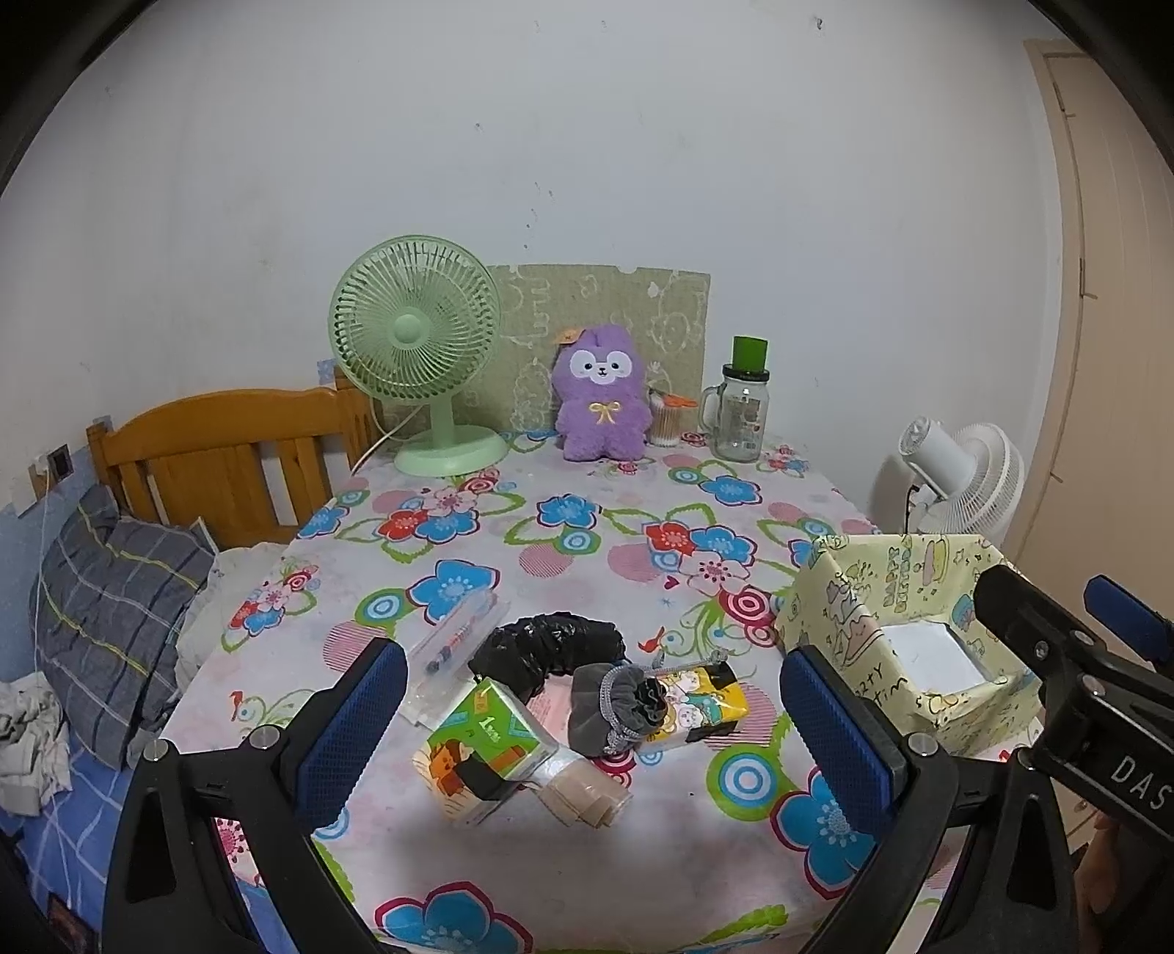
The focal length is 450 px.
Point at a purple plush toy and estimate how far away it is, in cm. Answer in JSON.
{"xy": [602, 397], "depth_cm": 62.4}
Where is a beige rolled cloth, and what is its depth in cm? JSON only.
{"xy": [584, 793], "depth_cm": 20.1}
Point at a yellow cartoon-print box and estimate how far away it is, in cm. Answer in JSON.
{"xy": [910, 639], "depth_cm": 30.5}
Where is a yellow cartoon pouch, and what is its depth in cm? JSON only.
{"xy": [698, 709], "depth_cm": 24.9}
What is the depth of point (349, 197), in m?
0.536
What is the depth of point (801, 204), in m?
0.586
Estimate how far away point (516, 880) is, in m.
0.171
